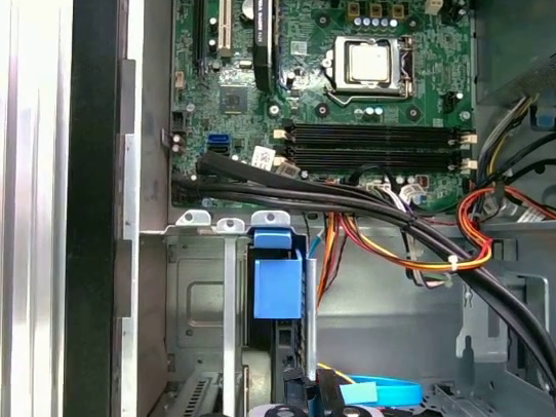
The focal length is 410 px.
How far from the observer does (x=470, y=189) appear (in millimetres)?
320

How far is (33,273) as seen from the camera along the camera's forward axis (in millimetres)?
331

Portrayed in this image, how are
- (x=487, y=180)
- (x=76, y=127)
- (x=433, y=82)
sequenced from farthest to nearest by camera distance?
(x=433, y=82) > (x=487, y=180) > (x=76, y=127)

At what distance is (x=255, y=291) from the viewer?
7.03 inches

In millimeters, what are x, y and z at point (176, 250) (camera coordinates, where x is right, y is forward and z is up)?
(-83, 334, -34)

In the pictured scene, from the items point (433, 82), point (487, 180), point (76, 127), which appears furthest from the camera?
point (433, 82)

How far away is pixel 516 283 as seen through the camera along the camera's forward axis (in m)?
0.332

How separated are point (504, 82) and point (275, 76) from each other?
6.90 inches

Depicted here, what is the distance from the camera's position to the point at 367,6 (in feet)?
1.113

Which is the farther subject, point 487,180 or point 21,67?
point 21,67

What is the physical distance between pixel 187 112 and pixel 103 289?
0.640ft

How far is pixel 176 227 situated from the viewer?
18.5cm

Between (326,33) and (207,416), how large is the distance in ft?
1.022

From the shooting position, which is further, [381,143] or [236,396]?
[381,143]

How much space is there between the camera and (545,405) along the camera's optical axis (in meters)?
0.240

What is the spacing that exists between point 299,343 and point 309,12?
0.271m

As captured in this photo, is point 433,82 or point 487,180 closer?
point 487,180

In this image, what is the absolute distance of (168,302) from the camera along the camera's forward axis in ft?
1.077

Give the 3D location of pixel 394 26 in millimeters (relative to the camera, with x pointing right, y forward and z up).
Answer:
(96, 335, 149)

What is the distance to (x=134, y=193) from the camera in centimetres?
17.2

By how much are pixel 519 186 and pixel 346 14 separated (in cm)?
20.6

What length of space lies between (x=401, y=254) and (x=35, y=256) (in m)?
0.304

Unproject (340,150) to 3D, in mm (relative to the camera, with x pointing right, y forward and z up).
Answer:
(49, 323, 46)
